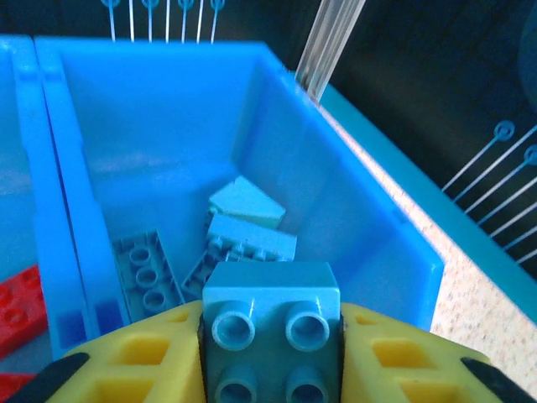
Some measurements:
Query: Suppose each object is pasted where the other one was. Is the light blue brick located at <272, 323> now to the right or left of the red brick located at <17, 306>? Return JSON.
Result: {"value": "left"}
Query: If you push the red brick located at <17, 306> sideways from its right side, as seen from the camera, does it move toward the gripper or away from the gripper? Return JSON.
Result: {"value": "away from the gripper"}
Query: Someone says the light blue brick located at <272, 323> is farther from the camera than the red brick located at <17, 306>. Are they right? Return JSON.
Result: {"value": "no"}
